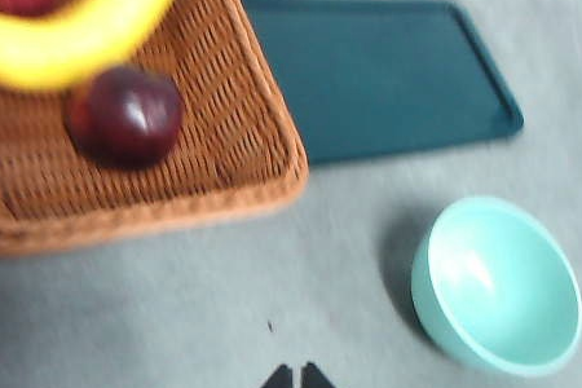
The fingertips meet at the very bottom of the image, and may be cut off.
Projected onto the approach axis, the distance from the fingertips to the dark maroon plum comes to 8 inches.
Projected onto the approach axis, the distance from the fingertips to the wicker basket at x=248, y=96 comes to 11 inches.
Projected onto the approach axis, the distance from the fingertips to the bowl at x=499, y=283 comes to 12 inches.
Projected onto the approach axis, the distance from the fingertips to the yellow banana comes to 10 inches.
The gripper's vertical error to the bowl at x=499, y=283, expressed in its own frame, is 5 inches down.
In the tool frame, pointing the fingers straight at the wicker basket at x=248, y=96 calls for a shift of 1 inch left and 1 inch up.
